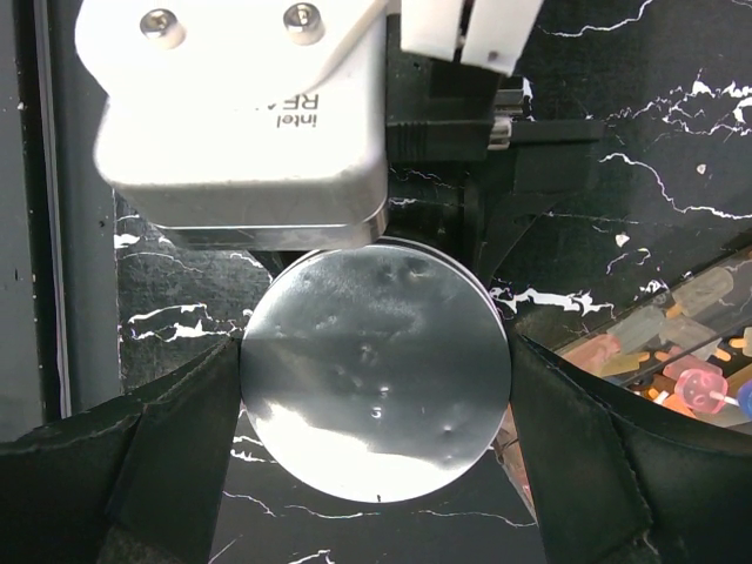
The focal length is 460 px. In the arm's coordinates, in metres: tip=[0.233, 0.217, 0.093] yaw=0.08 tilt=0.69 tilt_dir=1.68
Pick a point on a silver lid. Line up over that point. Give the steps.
Silver lid: at (377, 370)
Spot straight below the gripper: (375, 346)
Offset right in the image ≈ 0.002 m
Offset up in the image ≈ -0.004 m
Image right, in the arm's axes = (cos(yaw), sin(yaw)) = (cos(0.08), sin(0.08)) = (0.997, 0.080)
Image up, in the arm's axes = (-sin(yaw), cos(yaw)) = (-0.080, 0.997)
Move = offset right * image right + offset up * image up = 0.002 * (0.997, 0.080) + (-0.004) * (-0.080, 0.997) = (0.002, -0.004) m
Target = tip + move = (0.233, 0.217) + (0.002, -0.004) = (0.235, 0.213) m
Length of the move = sqrt(0.002^2 + (-0.004)^2) = 0.004 m
Lined up before moving (within 0.02 m)? 0.004 < 0.02, so yes
